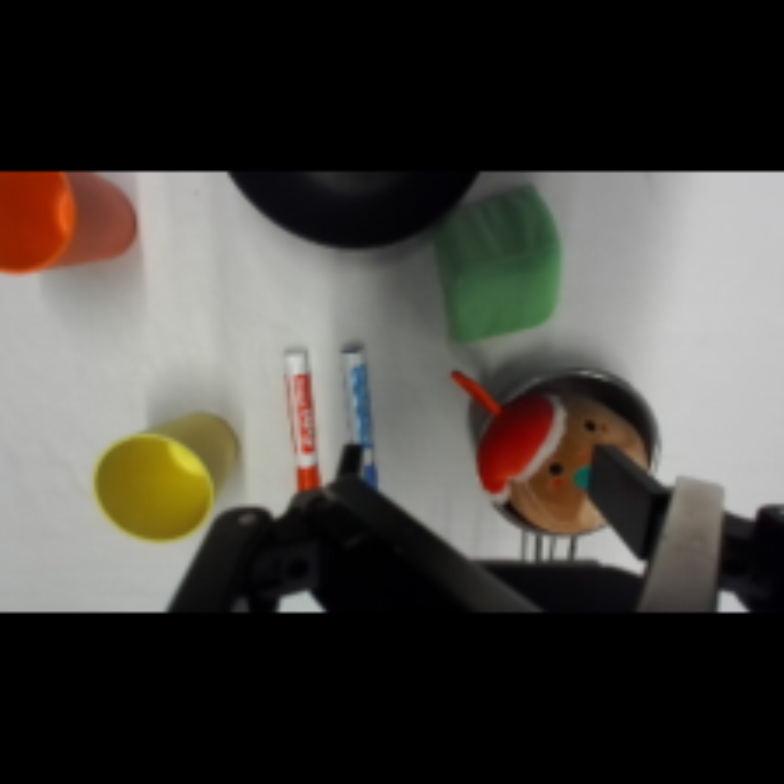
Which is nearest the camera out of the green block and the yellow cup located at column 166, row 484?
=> the green block
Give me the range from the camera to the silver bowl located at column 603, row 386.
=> 301 millimeters
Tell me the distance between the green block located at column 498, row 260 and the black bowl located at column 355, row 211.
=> 104 millimeters
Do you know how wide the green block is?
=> 75 millimeters
